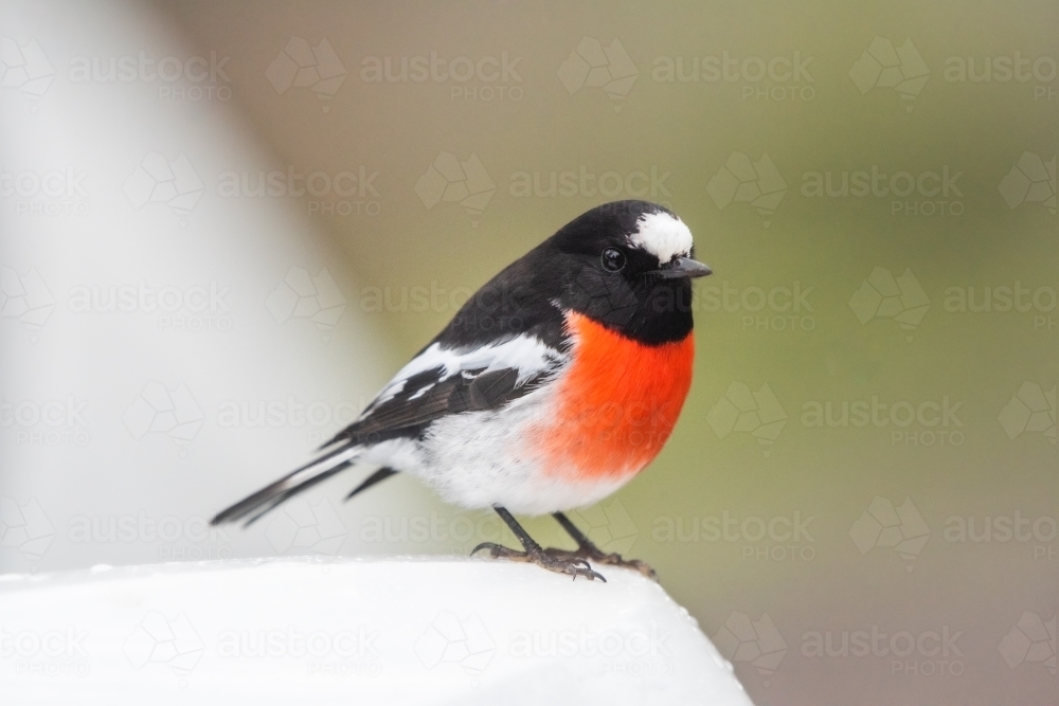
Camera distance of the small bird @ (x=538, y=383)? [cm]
about 32.7 cm
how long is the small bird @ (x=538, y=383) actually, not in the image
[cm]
about 11.5 cm
